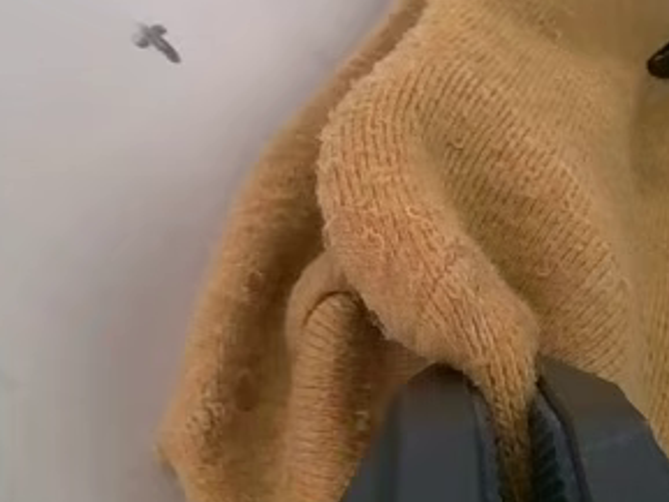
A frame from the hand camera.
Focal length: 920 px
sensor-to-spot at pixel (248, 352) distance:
118 mm
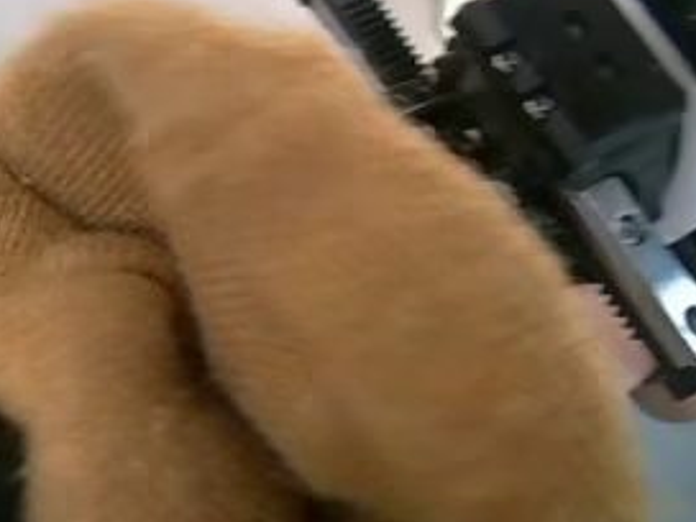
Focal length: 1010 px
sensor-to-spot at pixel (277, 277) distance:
77 mm
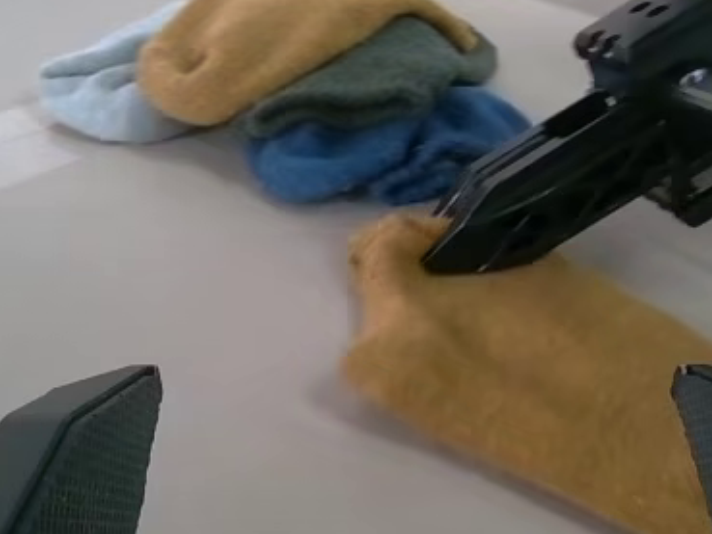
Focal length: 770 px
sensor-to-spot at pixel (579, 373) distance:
191 mm
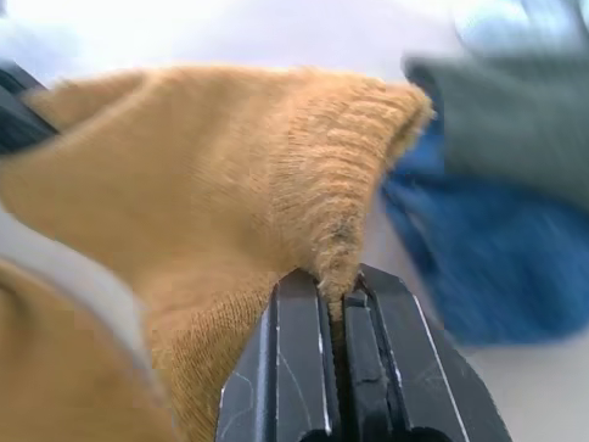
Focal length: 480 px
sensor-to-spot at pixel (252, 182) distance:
109 mm
